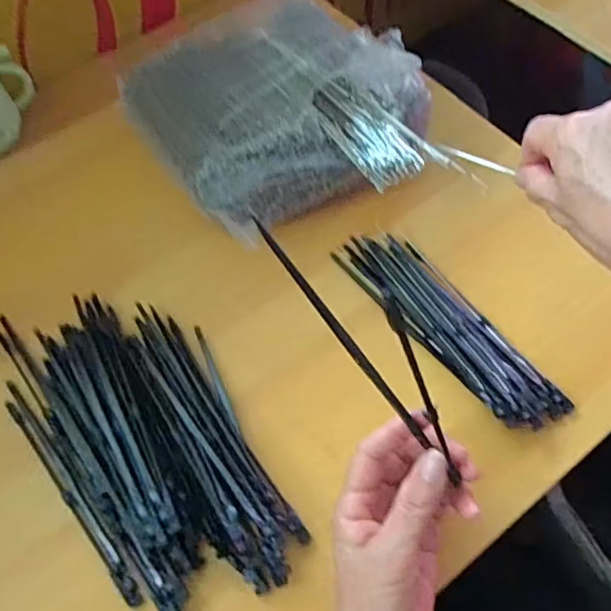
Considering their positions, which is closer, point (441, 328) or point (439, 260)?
point (441, 328)

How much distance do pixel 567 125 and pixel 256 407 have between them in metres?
0.263

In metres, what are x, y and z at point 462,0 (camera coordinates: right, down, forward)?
(0.229, -0.443, 0.802)

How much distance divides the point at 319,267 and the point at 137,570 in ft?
0.802

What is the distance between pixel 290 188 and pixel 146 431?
0.213 meters

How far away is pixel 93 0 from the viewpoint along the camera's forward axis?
57.0 cm

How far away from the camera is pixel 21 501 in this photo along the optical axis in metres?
0.379

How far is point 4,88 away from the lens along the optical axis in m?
0.540

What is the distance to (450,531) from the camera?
1.137ft

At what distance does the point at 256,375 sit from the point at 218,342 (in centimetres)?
4.2

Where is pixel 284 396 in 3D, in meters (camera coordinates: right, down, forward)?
(-0.014, 0.065, 0.401)

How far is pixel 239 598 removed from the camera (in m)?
0.341

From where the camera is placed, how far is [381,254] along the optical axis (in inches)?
17.47

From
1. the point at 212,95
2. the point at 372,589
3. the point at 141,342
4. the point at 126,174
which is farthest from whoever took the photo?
the point at 126,174

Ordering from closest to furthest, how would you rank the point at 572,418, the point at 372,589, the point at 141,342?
1. the point at 372,589
2. the point at 572,418
3. the point at 141,342

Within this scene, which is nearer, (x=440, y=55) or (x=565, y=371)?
(x=565, y=371)

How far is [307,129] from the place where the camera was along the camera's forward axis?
0.432 metres

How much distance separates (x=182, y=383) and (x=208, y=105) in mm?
226

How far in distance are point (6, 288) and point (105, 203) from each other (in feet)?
0.390

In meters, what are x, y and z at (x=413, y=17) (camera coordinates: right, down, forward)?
(0.163, -0.432, 0.835)

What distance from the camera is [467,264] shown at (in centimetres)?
43.5

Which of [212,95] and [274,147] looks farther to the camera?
[212,95]

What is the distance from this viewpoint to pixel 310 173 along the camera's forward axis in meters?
0.448
